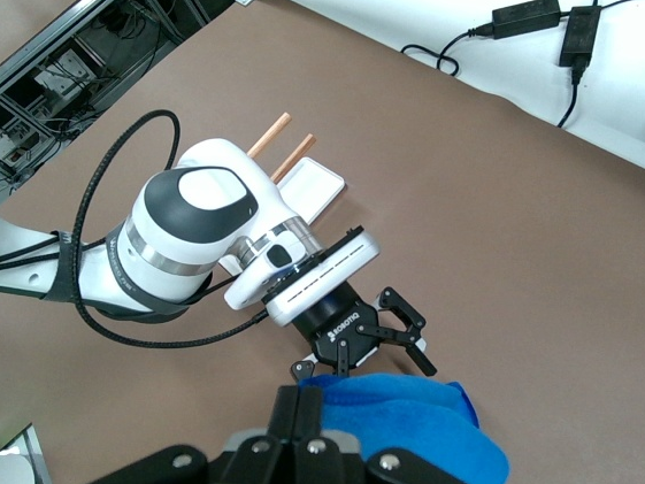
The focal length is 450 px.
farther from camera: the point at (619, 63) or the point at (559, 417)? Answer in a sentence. The point at (619, 63), it's more distant.
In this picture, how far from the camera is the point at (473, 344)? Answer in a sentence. The point at (473, 344) sits about 55.6 cm away.
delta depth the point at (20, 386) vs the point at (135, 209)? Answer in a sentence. I'd say 40.7 cm.
